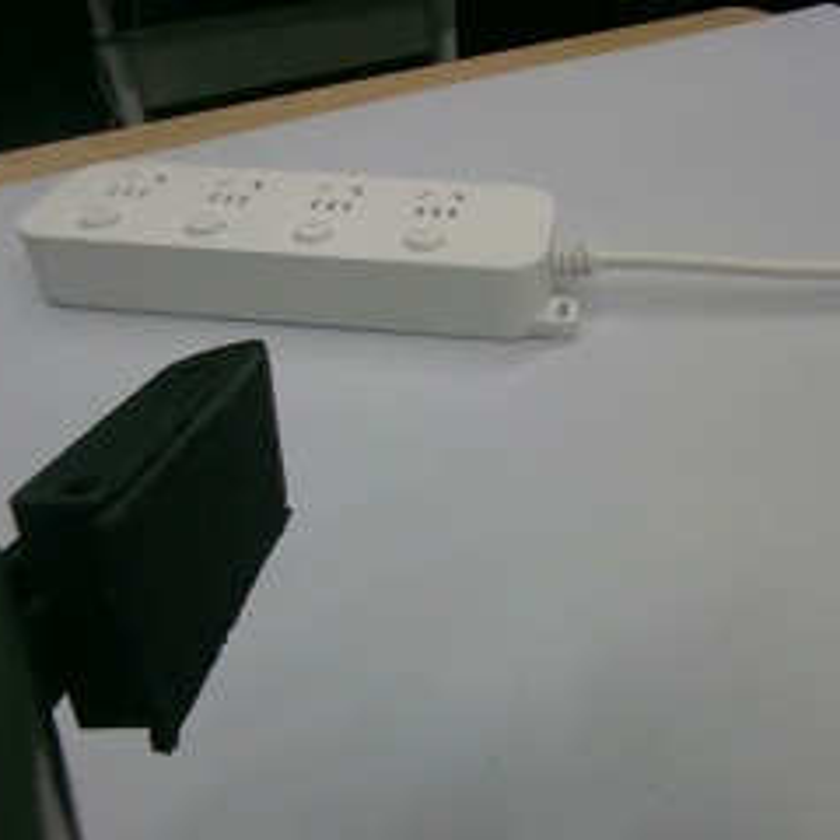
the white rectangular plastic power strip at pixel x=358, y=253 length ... 196mm
